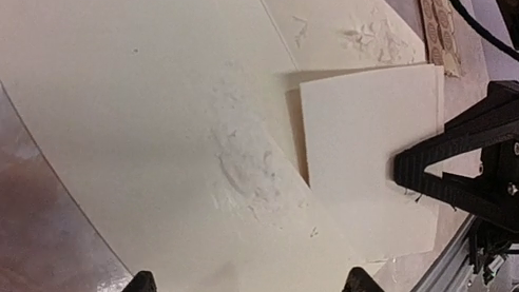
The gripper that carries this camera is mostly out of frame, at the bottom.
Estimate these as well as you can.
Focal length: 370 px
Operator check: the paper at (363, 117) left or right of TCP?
right
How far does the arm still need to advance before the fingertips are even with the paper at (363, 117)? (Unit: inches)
3.4
